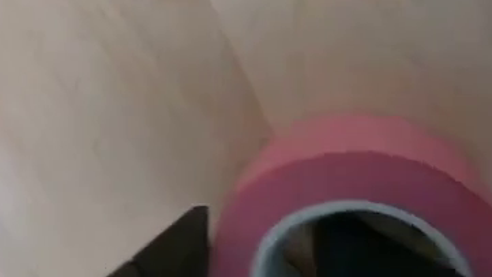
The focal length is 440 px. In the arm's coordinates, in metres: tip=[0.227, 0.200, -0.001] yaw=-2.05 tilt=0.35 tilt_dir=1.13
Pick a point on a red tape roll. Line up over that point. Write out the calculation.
Red tape roll: at (367, 176)
Going straight down, the gripper lands at: (259, 222)
Offset right in the picture ≈ 0.023 m
Offset up in the picture ≈ 0.025 m
Picture right, in the arm's axes = (cos(yaw), sin(yaw)) = (cos(-2.05), sin(-2.05)) = (-0.461, -0.887)
Picture up, in the arm's axes = (-sin(yaw), cos(yaw)) = (0.887, -0.461)
Move = offset right * picture right + offset up * picture up = 0.023 * (-0.461, -0.887) + 0.025 * (0.887, -0.461) = (0.012, -0.032) m
New position = tip + move = (0.227, 0.200) + (0.012, -0.032) = (0.239, 0.168) m
Distance to move = sqrt(0.012^2 + (-0.032)^2) = 0.034 m
Lined up before the move (within 0.02 m)? 0.034 >= 0.02, so no
